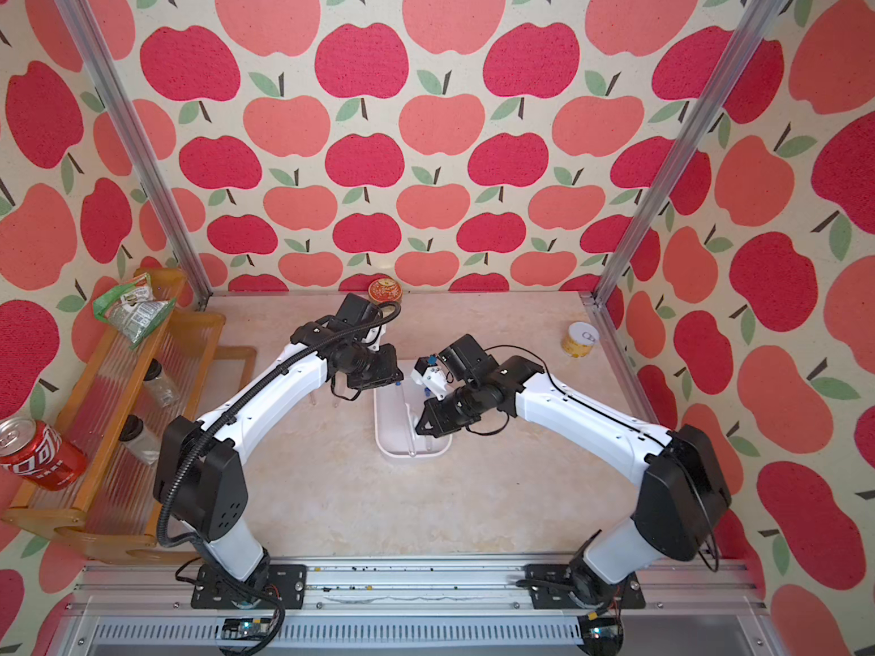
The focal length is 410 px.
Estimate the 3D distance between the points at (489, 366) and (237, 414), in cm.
38.9
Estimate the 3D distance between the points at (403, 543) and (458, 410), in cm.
30.7
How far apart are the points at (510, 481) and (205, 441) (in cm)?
66.7
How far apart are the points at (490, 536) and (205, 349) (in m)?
0.708
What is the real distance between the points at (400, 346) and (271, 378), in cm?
61.0
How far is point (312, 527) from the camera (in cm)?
82.2
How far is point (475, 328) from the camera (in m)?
1.150
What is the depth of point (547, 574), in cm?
76.1
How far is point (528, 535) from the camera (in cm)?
81.3
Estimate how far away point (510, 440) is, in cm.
93.8
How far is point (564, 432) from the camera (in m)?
0.546
